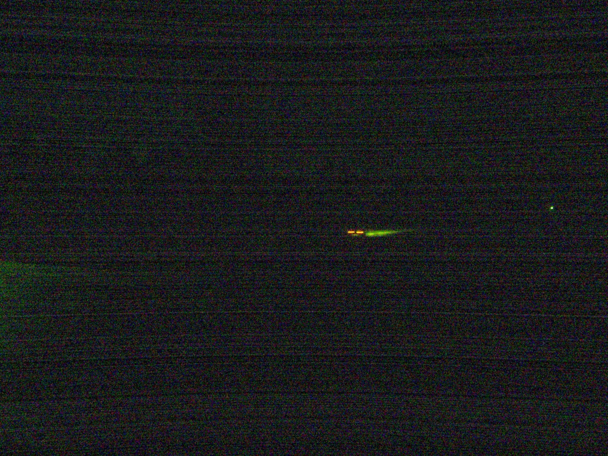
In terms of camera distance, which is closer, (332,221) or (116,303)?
(116,303)

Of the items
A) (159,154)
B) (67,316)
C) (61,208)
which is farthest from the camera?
(159,154)

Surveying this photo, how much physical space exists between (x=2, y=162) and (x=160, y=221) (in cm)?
5220

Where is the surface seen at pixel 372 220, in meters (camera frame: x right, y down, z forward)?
(13.67, -1.49, 75.48)

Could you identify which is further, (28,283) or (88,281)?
(28,283)

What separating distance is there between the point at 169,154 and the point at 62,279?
54.6 metres

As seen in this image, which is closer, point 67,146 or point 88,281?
point 88,281

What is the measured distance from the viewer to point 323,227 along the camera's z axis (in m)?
60.7

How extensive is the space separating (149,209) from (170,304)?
48.4ft

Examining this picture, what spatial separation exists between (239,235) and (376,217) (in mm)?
60289

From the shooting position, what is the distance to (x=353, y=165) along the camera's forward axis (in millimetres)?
78547

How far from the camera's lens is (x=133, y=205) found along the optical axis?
66.3ft

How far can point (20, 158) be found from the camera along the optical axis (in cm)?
5630

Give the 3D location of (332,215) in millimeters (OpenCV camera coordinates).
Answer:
(4984, -2134, 66157)

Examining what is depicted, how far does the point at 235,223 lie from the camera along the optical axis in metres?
20.2

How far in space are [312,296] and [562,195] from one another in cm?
373

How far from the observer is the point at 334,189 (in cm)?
7610

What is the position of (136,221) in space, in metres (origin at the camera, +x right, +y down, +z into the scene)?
(-8.97, -0.33, 19.71)

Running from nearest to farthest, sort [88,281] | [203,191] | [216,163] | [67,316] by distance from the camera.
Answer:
[67,316] → [88,281] → [203,191] → [216,163]

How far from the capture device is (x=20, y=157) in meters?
56.3

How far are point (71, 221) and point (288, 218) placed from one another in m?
32.7

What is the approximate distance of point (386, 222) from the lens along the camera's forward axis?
80236 millimetres

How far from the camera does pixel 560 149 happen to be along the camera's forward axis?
504 centimetres
